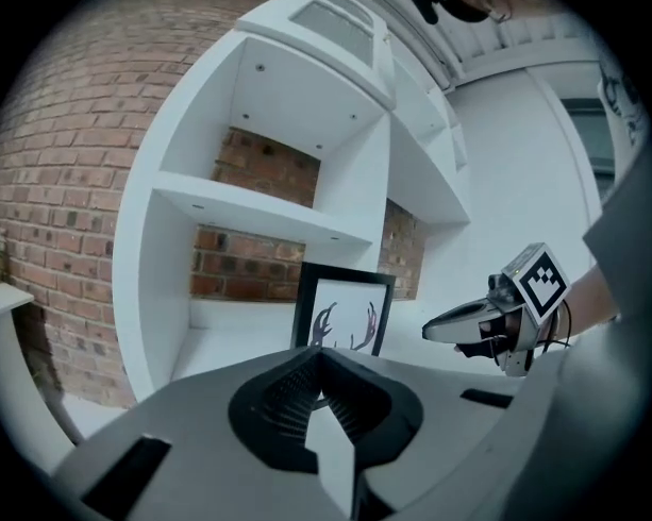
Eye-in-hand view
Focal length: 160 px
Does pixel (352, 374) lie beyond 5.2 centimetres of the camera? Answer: Yep.
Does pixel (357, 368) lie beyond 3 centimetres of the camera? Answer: Yep.
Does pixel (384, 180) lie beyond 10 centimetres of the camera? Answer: Yep.
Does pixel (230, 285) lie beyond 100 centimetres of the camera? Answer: Nope.
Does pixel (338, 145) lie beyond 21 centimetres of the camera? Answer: Yep.
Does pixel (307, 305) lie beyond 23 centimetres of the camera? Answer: Nope.
